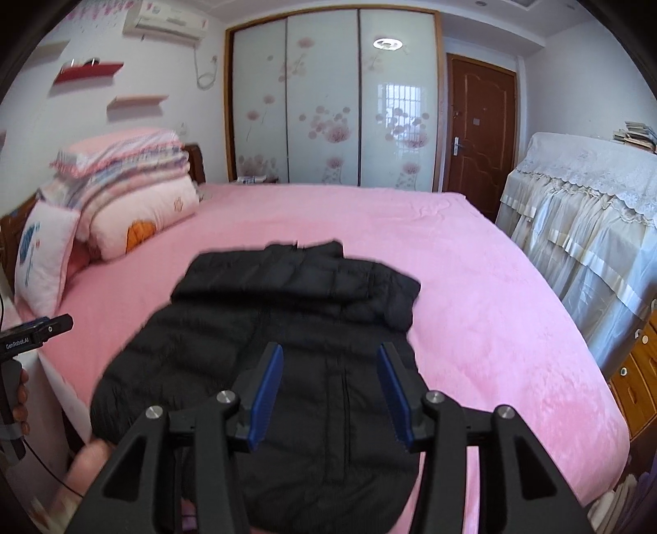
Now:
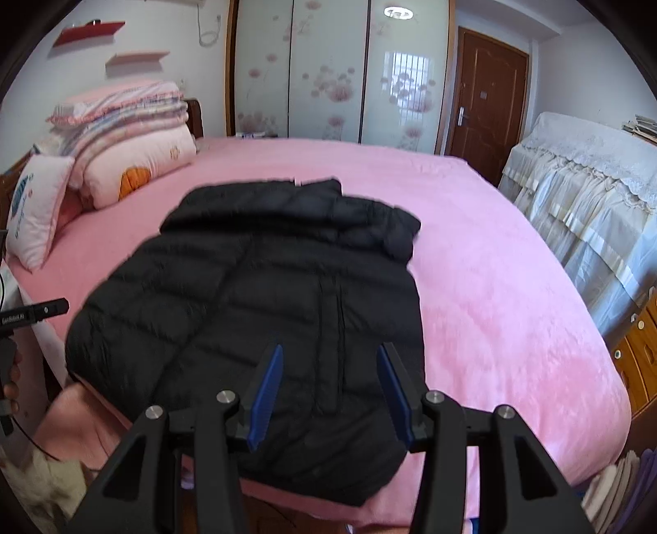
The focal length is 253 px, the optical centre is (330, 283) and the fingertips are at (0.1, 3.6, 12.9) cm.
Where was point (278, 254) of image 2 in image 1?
[285, 333]
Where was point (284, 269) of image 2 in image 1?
[292, 349]
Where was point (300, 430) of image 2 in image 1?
[314, 496]
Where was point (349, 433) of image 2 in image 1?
[355, 497]
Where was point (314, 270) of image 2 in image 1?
[320, 351]
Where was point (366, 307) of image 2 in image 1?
[369, 385]
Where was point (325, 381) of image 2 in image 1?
[333, 455]
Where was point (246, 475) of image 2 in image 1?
[271, 529]
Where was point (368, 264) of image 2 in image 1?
[370, 341]
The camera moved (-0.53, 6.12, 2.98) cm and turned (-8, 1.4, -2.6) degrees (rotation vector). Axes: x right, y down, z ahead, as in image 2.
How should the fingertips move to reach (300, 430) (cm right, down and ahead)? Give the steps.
Match in image 1: (314, 496)
Lens distortion: too large to triangulate
Depth by eye ~ 17.4 cm
Right of the camera ~ -2.3 cm
Down from the camera ~ 11.6 cm
From the fingertips = (right, down, depth) - fingertips = (-2.3, 11.6, 17.4) - (0.1, 3.6, 12.9) = (-2.4, 8.0, 4.5) cm
Between the fingers? no
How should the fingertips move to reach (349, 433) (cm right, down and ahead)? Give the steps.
Match in image 1: (355, 497)
Lens distortion: too large to triangulate
Depth by eye ~ 17.5 cm
Right of the camera ~ 1.5 cm
Down from the camera ~ 12.0 cm
From the fingertips = (right, down, depth) - fingertips = (1.5, 12.0, 17.5) - (0.1, 3.6, 12.9) = (1.4, 8.4, 4.6) cm
Between the fingers? no
